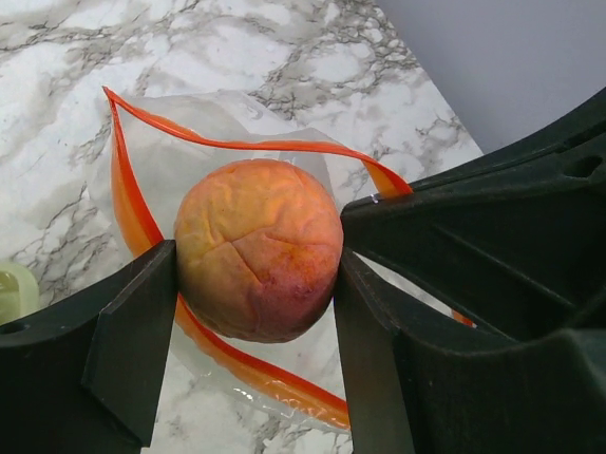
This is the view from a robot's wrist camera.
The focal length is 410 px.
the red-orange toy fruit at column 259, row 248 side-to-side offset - 0.3 cm to the right
